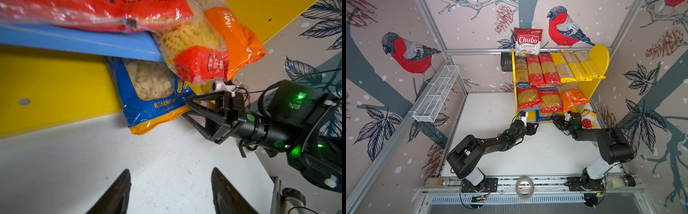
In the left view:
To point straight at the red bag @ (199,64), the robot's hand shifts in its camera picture up.
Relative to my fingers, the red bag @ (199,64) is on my right.
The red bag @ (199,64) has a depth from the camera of 0.140 m.
